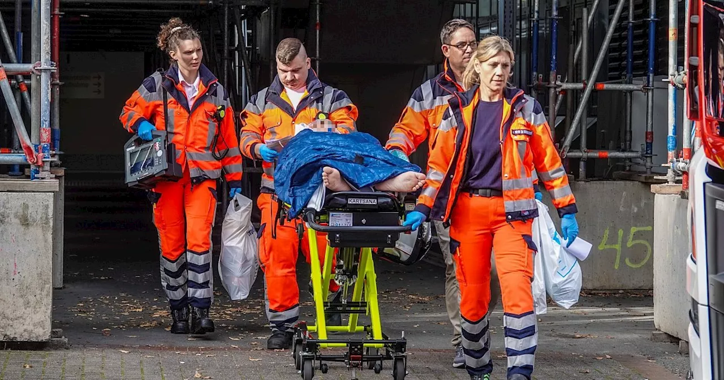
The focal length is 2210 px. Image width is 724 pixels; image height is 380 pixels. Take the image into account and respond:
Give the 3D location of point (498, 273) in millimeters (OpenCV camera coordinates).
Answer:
(680, 418, 10977)

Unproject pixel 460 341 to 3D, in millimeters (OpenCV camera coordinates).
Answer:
(593, 912, 13250)

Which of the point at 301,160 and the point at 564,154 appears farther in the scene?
the point at 564,154

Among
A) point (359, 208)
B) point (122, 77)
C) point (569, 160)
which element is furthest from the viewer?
point (122, 77)

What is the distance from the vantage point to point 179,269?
48.5 ft

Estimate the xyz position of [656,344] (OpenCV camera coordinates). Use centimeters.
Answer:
(198, 103, 1478)

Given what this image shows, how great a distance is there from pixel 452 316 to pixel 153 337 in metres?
2.24

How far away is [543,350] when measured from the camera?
14242mm

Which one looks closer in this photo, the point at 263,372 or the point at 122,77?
the point at 263,372

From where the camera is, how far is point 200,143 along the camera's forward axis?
1448 cm

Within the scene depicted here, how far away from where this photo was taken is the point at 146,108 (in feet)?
47.4

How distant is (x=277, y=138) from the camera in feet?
44.4

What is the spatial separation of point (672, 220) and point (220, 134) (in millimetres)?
3067

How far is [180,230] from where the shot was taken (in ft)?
48.2

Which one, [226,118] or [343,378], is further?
[226,118]

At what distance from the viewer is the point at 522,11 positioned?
3247cm

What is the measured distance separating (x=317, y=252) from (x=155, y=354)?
2094 mm

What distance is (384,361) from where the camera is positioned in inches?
504

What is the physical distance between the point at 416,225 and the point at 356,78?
21649 millimetres

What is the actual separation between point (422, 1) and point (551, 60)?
8.42m

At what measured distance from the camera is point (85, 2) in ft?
75.3

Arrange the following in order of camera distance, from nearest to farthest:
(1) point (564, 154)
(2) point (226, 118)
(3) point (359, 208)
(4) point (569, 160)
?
(3) point (359, 208) → (2) point (226, 118) → (1) point (564, 154) → (4) point (569, 160)

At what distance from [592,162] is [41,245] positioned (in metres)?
13.6
